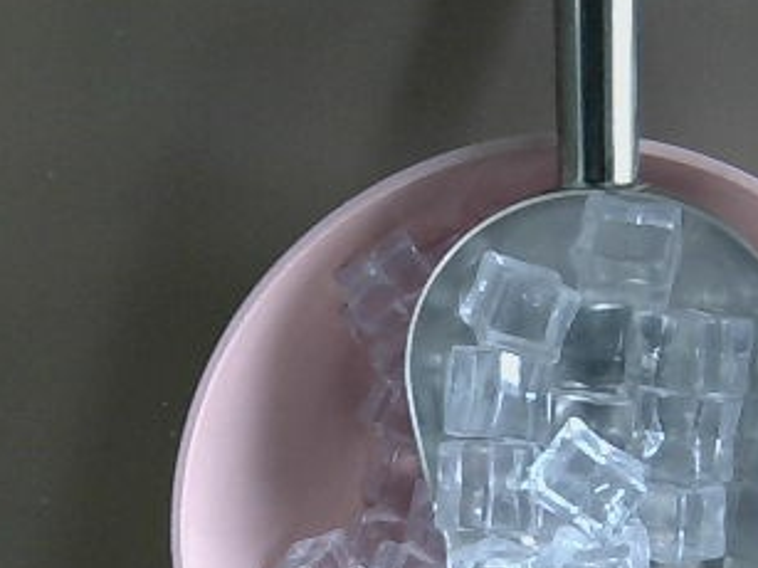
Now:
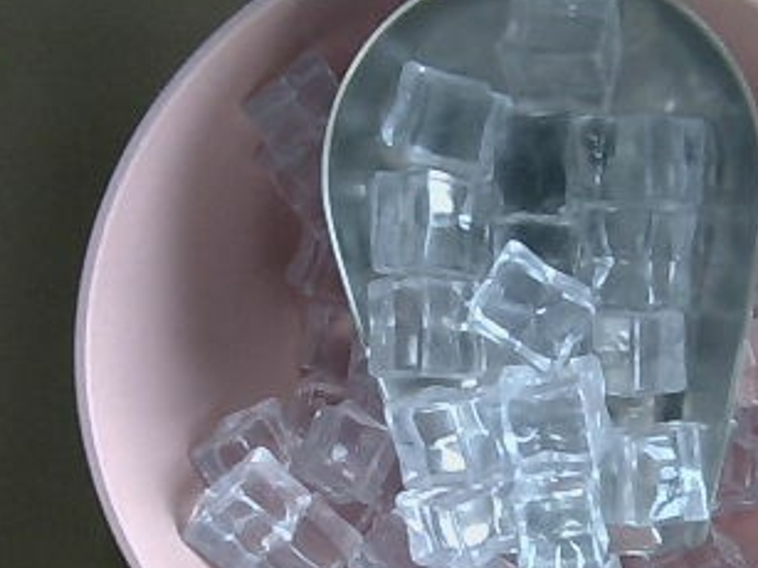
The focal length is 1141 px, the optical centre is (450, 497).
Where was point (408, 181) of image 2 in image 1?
[482, 357]
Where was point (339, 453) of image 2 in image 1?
out of view
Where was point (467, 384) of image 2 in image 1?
[525, 541]
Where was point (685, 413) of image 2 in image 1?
out of view
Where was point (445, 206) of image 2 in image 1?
[513, 378]
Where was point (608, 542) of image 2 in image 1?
out of view
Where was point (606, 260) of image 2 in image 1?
[656, 434]
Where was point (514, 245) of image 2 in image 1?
[575, 422]
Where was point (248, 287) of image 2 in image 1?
[323, 425]
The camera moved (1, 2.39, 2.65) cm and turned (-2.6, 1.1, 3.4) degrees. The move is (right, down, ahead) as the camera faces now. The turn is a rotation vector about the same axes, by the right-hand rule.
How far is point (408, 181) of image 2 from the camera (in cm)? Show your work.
Same point in image 1: (482, 357)
Lens distortion: small
Corrected for the turn = (482, 357) rotated by (2.6, -1.1, -3.4) degrees = (450, 303)
Shift in y = 303 - 181 = 122 px
Pixels from centre = 303 - 497 = -194 px
Depth = (focal length * move down - pixels from centre * move ahead) / shift = (1141 * 2.39 - (-194) * 2.65) / 122 = (2726.99 - (-514.1)) / 122 = 3241.09 / 122 = 26.6 cm
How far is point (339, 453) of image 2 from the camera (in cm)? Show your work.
Same point in image 1: out of view, so can't triangulate
Depth ≈ 30.3 cm
